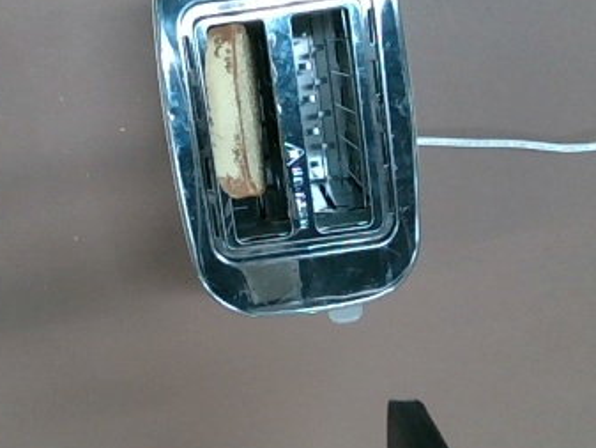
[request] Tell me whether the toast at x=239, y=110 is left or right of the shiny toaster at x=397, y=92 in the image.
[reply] left
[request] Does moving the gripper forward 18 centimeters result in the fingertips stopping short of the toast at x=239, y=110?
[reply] yes
